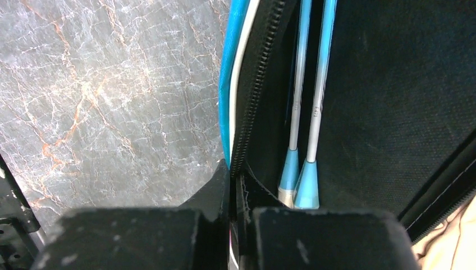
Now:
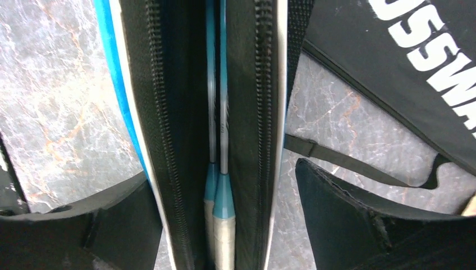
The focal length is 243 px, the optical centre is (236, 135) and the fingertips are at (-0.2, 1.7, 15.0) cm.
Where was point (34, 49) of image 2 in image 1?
[16, 46]
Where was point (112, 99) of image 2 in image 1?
[107, 94]
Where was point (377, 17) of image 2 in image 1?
out of view
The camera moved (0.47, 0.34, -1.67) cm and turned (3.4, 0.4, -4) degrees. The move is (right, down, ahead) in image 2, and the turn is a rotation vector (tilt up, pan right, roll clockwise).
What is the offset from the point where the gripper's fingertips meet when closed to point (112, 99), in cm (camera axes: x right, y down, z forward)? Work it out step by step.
Same point in image 1: (107, 94)
Lens distortion: small
Corrected for the turn = (107, 94) rotated by (-3.4, -0.4, 4) degrees = (109, 100)
Disparity in x = 109 - 112 = -3 px, too small to triangulate
Depth by eye ≈ 25.7 cm
Right of the camera = (x - centre x) × depth / focal length = (112 - 236) × 25.7 / 243 = -13.1 cm
Down from the camera = (y - centre y) × depth / focal length = (99 - 135) × 25.7 / 243 = -3.8 cm
From the fingertips = (right, down, depth) - fingertips = (-13.1, -3.8, 25.7) - (-0.2, 1.7, 15.0) = (-12.9, -5.5, 10.7) cm
Would the fingertips close on that exact spot? no
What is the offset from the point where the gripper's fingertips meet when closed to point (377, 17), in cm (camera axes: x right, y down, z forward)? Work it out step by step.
Same point in image 1: out of view, so can't triangulate
Depth by eye ≈ 25.5 cm
Right of the camera ≈ 14.9 cm
Down from the camera ≈ -12.5 cm
From the fingertips = (right, down, depth) - fingertips = (14.9, -12.5, 25.5) - (-0.2, 1.7, 15.0) = (15.1, -14.2, 10.5) cm
Would the fingertips close on that exact spot? no
